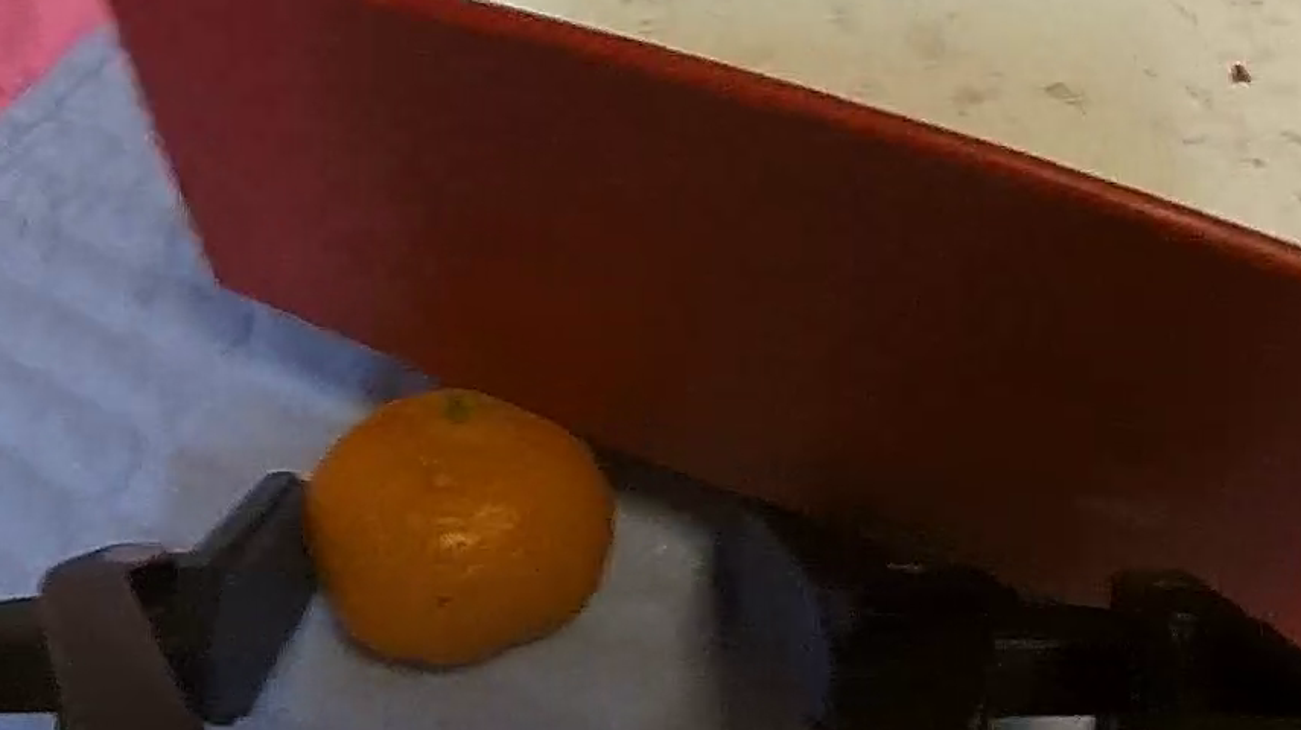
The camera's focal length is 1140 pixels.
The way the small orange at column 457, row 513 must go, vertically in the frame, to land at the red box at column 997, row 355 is up.
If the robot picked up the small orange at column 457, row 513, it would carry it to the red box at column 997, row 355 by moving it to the right in the frame.
